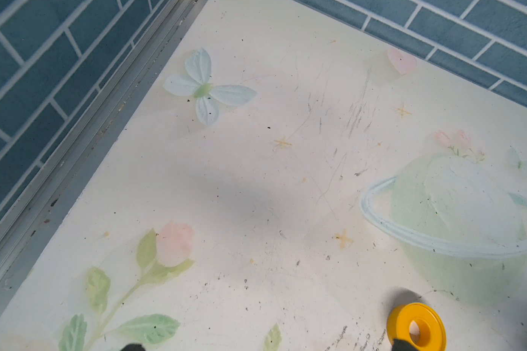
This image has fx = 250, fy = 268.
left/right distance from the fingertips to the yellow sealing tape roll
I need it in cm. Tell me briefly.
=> Should be 16.3 centimeters to the right.
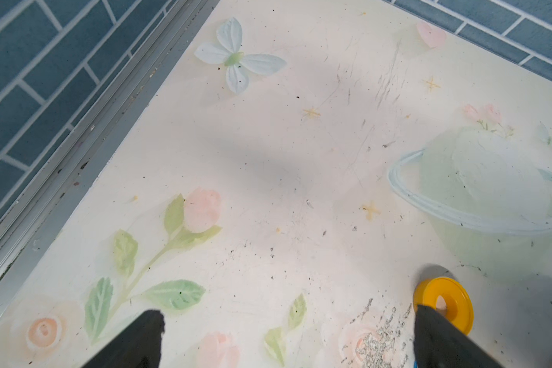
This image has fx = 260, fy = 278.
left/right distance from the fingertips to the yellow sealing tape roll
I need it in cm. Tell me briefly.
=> Should be 16.8 centimeters to the right.
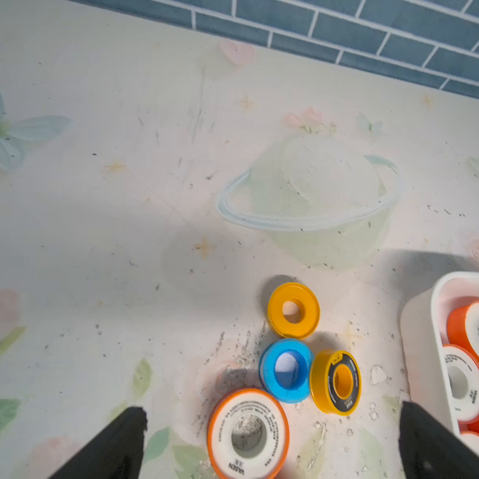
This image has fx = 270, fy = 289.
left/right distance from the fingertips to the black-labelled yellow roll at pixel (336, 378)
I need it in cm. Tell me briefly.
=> Should be 6.5 centimeters to the right.
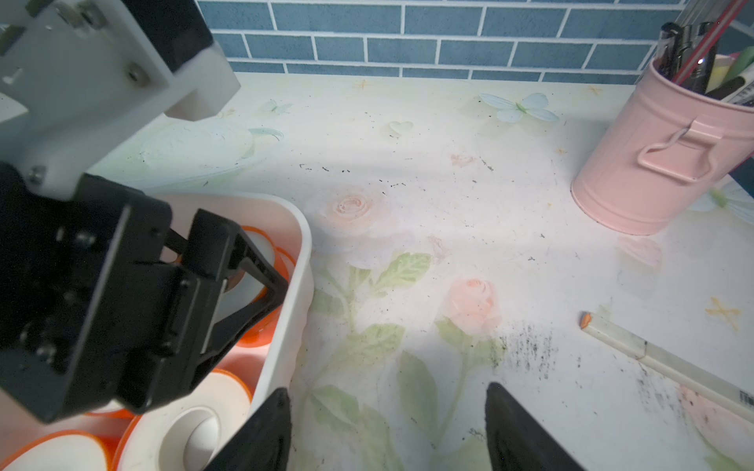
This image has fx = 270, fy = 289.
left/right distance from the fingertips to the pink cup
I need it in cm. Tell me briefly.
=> Should be 21.9 centimeters to the right.
